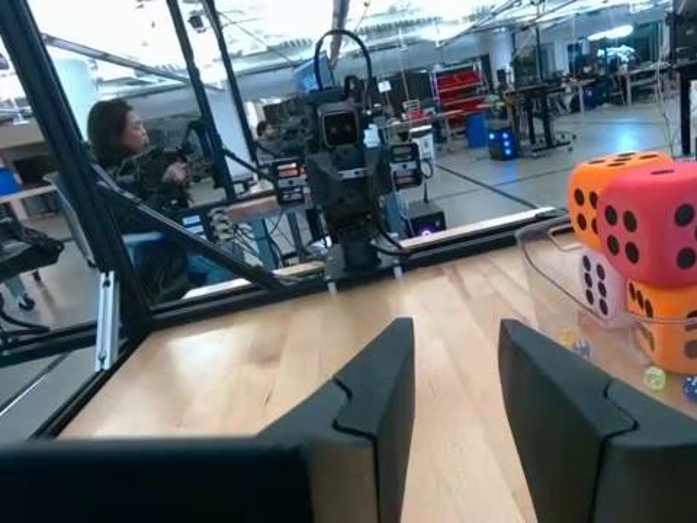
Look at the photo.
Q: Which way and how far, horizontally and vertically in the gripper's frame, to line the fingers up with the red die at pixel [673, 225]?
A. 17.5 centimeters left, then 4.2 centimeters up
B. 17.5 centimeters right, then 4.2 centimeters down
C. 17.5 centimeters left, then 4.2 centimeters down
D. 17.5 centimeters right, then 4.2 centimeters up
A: B.
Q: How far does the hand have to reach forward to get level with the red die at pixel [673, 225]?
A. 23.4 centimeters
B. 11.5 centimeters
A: A.
